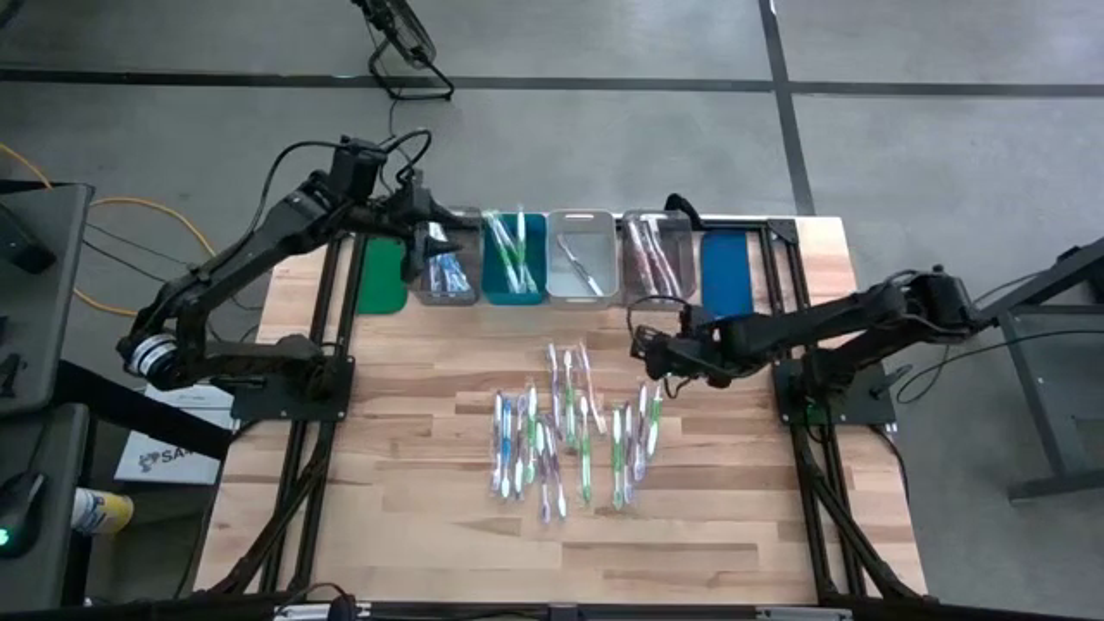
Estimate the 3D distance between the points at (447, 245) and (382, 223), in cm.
11.1
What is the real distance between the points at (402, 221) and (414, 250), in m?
0.05
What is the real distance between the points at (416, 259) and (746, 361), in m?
0.49
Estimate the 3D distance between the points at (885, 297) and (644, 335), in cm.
34.7
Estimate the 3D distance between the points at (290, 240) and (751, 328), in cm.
63.0
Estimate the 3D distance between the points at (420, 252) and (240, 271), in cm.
23.9
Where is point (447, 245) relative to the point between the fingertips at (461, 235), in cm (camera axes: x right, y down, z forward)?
-1.7, 2.1, -3.4
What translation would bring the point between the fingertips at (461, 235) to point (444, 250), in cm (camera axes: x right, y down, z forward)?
-2.4, 2.8, -2.4
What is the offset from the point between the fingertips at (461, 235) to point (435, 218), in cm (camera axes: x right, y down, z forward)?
-4.2, -2.8, -0.7
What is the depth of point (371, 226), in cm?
81.7
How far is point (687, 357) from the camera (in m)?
0.79
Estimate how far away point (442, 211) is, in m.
0.89
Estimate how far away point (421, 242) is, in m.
0.84
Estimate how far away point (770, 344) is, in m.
0.73
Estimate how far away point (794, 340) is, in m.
0.73
